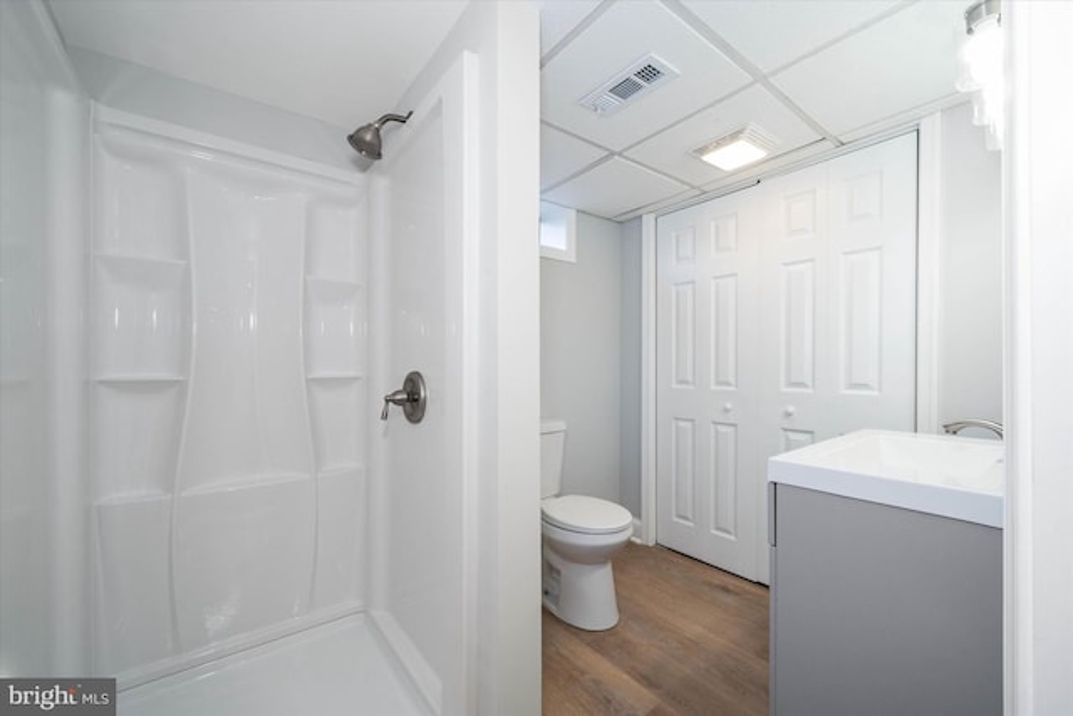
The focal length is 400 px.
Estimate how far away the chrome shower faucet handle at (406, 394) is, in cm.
132.0
